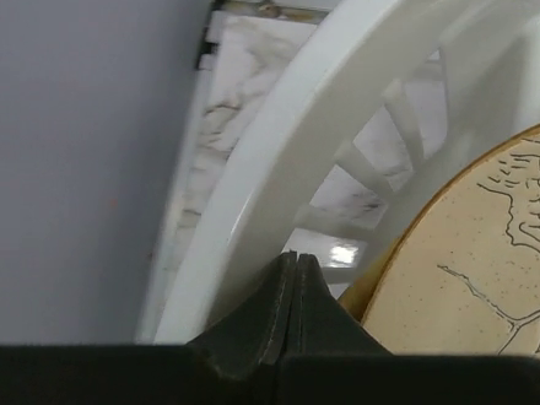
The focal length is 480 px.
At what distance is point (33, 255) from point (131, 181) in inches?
2.96

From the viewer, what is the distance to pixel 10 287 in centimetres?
23.4

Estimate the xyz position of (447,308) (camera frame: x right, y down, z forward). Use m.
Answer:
(0.049, 0.029, 0.128)

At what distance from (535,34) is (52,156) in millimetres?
216

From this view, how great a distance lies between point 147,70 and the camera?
0.982ft

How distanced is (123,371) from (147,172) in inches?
11.08

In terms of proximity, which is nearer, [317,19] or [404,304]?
[404,304]

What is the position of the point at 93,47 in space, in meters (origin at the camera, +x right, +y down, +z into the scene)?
(-0.091, -0.081, 0.259)

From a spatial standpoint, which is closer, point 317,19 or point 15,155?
point 15,155

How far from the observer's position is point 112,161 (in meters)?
0.284

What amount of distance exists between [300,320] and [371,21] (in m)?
0.062

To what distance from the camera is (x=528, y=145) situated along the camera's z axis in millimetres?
125

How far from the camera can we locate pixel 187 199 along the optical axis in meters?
0.295

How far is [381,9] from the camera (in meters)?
0.097

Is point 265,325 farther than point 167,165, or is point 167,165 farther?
point 167,165

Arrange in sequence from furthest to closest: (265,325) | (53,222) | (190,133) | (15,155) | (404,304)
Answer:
1. (190,133)
2. (53,222)
3. (15,155)
4. (404,304)
5. (265,325)

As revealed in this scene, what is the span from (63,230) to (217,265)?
0.178 metres

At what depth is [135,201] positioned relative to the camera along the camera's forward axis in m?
0.305

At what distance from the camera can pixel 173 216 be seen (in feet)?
0.983

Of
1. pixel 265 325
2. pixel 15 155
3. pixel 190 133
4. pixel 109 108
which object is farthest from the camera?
pixel 190 133

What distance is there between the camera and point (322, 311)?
9.7 cm

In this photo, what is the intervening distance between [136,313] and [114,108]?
12.7 cm

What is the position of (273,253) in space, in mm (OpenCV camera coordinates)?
(1, 14, 130)
